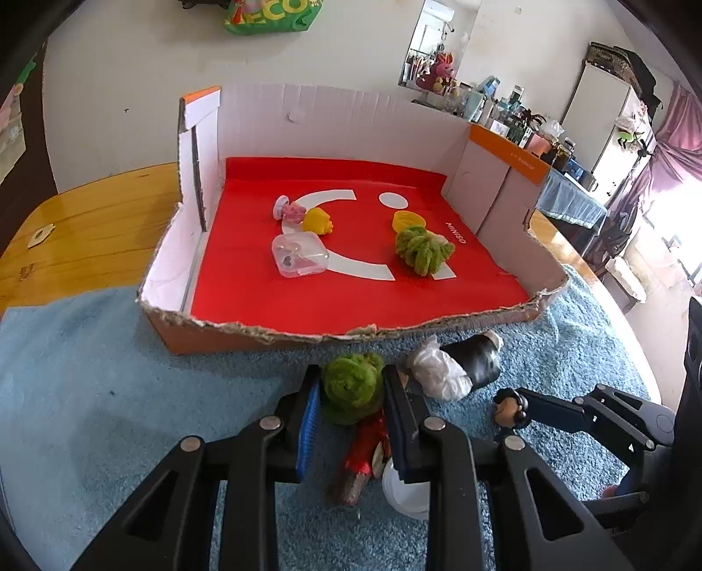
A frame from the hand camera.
From the camera's viewpoint, the closer of point column 232, row 156 and point column 363, row 171 is point column 232, row 156.
Behind point column 510, row 258, at a greater camera distance, sits point column 511, row 106, by 71 centimetres.
Comparing point column 485, row 354 with point column 496, row 165, the object at greater depth is point column 496, row 165.
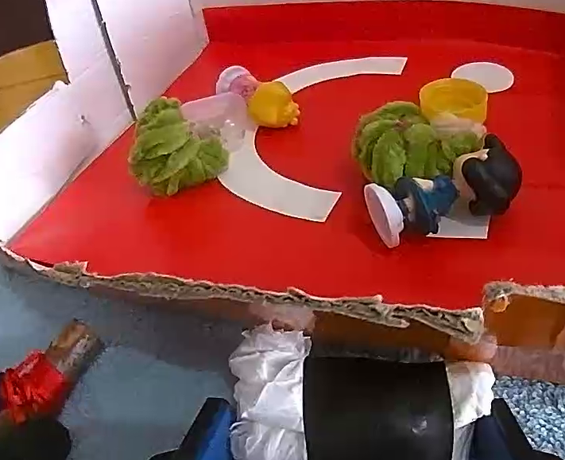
From the camera's viewpoint, the closer of point column 295, row 14 and point column 446, row 372 is point column 446, row 372.
Behind point column 112, row 207, at a greater camera distance, sits point column 208, row 68, by 9 centimetres.
Comparing point column 307, row 251 with point column 251, row 44, the object at greater depth is point column 251, row 44.
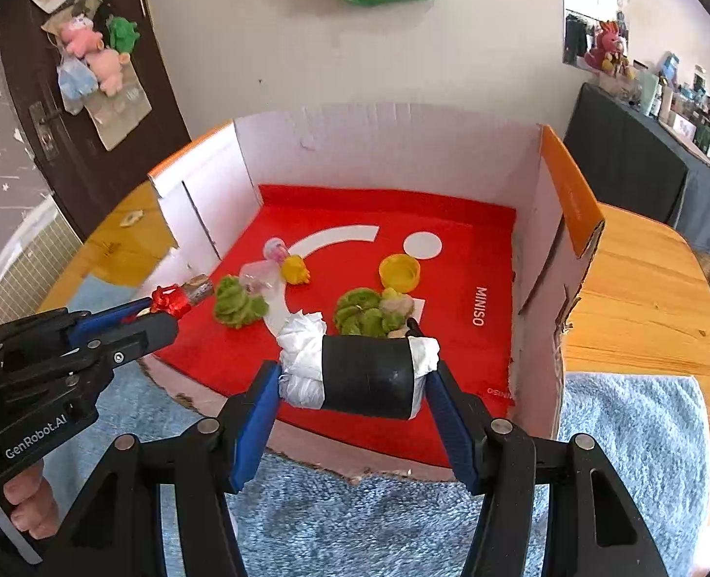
From the camera's viewpoint, the closer of point column 296, row 515 and point column 423, row 290 is point column 296, row 515.
Behind point column 539, row 459, at a greater camera distance, sits point column 333, row 119, by 16 centimetres.
Comparing point column 160, row 129 with point column 511, row 167, the object at greater depth is point column 160, row 129.
